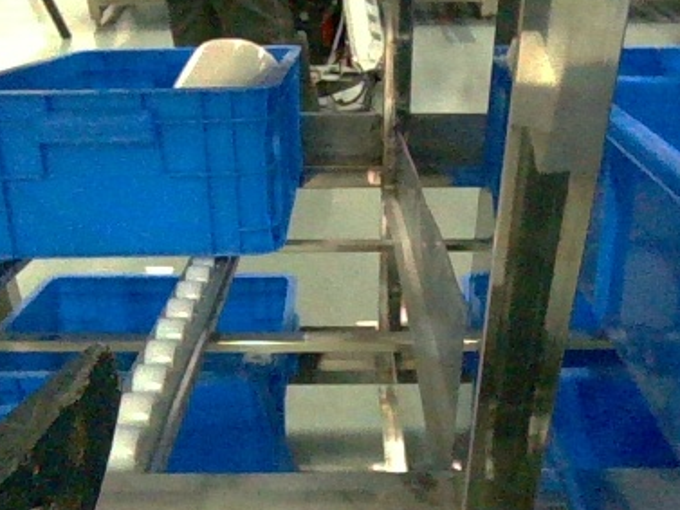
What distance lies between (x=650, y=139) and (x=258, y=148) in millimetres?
345

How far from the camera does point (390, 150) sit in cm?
102.3

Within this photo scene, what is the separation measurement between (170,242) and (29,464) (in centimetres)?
63.6

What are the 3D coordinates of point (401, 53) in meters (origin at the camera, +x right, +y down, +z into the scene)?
(0.088, -0.289, 1.024)

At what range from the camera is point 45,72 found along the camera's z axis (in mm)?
866

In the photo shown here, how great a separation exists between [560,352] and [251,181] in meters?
0.410

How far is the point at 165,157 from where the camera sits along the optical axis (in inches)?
26.05

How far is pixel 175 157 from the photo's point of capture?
662 mm

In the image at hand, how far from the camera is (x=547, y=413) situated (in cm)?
34.6

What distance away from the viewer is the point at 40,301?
116.3 cm

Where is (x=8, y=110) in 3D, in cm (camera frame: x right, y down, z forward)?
(-28.8, -12.7, 63.7)

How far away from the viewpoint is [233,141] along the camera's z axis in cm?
65.8

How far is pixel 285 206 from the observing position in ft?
2.542

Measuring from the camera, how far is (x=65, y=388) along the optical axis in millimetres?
88

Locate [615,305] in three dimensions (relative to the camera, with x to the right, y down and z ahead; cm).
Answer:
(19.6, 3.5, 51.4)

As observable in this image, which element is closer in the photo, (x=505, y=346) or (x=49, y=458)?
(x=49, y=458)

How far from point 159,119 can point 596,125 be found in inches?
18.12

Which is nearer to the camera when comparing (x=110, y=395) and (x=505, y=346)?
(x=110, y=395)

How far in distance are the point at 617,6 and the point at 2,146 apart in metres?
0.567

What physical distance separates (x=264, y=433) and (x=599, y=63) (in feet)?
2.422
